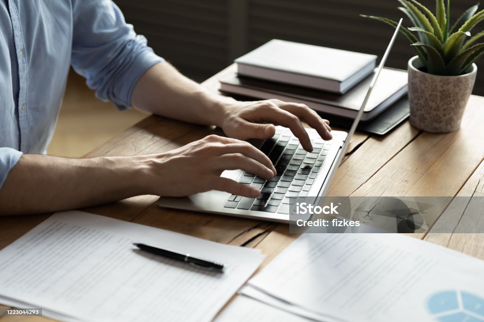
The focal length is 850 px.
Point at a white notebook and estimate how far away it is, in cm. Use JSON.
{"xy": [306, 65], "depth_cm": 152.0}
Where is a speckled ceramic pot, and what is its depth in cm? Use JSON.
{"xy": [437, 98], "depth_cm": 137.2}
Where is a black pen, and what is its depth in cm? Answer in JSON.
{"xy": [182, 258], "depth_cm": 107.4}
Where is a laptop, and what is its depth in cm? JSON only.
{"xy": [289, 172], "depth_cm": 124.9}
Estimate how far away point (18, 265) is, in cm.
107.2
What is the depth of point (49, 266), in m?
1.069
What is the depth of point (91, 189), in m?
1.183
